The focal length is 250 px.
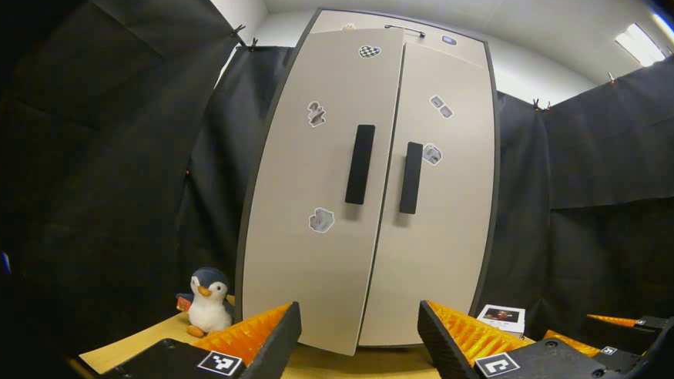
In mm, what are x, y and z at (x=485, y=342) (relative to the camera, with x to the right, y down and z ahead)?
(64, 79, 75)

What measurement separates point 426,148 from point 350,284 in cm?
31.5

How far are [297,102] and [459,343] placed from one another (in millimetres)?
487

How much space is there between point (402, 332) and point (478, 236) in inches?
11.02

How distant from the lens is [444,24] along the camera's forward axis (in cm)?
158.8

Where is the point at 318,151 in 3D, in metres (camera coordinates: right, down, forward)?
(-0.034, -0.076, 0.430)

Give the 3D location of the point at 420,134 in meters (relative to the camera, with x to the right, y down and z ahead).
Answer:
(0.156, -0.121, 0.440)

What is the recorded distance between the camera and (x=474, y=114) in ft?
1.507

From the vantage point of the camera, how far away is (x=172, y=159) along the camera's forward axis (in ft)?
2.644

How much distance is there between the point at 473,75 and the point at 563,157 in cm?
95.3

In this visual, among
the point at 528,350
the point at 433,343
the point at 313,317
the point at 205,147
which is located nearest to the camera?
the point at 528,350

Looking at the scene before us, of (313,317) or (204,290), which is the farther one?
(204,290)

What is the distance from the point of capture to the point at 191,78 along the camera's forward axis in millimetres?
803

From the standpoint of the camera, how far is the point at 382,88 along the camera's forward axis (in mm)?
432

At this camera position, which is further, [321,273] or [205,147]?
[205,147]

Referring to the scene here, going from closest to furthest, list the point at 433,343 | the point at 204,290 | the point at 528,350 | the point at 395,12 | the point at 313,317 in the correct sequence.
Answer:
the point at 528,350 < the point at 433,343 < the point at 313,317 < the point at 204,290 < the point at 395,12

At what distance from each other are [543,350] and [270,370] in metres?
0.115

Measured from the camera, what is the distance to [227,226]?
963 mm

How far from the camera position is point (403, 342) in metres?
0.415

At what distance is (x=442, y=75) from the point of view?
46.1 centimetres

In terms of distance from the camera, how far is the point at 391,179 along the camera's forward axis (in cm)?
42.6

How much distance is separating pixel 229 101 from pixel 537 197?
5.352 feet
